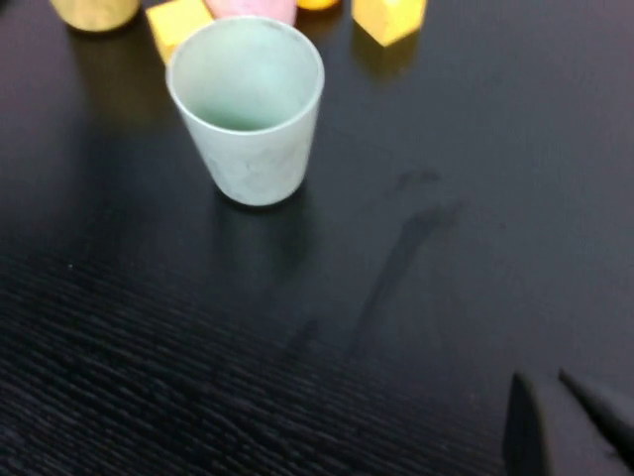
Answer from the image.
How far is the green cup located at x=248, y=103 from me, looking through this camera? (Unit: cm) 36.9 cm
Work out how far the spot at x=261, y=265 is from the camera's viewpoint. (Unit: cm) 35.6 cm
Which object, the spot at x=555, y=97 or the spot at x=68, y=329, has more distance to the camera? the spot at x=555, y=97
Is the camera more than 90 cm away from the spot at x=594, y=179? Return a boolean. false
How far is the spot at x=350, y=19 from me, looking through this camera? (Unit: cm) 45.0 cm
